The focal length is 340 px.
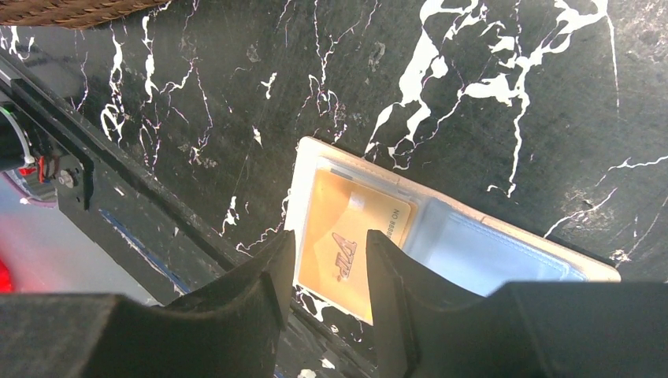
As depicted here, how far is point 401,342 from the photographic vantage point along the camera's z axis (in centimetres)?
7.4

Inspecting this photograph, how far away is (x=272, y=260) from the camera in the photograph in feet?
0.34

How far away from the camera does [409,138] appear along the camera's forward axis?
0.16 metres

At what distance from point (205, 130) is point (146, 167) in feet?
0.28

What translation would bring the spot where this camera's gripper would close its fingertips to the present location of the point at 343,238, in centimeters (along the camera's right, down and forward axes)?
(1.3, 0.8, 4.5)

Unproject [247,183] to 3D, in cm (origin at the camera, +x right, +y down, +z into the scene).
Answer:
(-5.8, -0.6, 22.8)

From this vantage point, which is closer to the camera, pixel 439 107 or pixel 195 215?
pixel 439 107

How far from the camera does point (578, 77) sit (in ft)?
0.41

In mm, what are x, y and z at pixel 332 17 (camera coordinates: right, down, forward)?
(-1, -81, 158)

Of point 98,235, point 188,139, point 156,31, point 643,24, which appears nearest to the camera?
point 643,24

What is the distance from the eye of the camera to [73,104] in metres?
0.29

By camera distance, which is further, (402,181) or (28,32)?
(28,32)

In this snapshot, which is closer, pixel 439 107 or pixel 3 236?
pixel 439 107

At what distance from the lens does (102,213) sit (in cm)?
34.7

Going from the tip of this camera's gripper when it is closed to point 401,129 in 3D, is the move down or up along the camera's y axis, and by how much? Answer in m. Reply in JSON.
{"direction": "up", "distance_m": 0.048}

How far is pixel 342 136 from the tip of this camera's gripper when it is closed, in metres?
0.06

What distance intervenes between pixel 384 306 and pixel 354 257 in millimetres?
99

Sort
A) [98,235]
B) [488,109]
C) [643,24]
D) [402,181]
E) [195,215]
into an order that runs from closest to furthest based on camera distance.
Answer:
[643,24]
[488,109]
[402,181]
[195,215]
[98,235]

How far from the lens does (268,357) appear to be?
8.6 centimetres

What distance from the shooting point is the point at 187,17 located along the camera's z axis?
7.82 inches

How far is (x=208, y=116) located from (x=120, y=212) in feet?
0.61

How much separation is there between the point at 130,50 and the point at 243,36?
0.342ft

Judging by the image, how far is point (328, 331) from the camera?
0.25 metres

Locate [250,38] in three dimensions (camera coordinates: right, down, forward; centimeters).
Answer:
(-4.5, -8.3, 18.4)

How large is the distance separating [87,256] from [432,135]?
1.442 feet

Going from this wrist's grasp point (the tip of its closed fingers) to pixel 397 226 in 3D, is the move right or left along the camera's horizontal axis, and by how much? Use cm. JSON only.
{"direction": "right", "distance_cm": 4.0}

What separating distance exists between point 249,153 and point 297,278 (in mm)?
87
